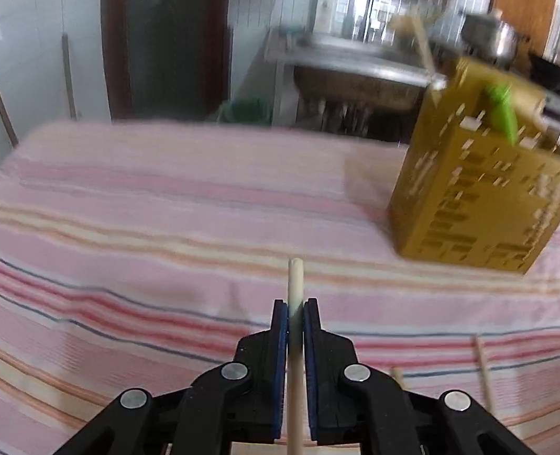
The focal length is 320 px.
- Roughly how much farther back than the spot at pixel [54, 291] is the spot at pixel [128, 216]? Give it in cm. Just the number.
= 6.6
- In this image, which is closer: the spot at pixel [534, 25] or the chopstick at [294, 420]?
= chopstick at [294, 420]
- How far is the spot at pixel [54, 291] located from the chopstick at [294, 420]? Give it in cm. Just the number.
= 19.4
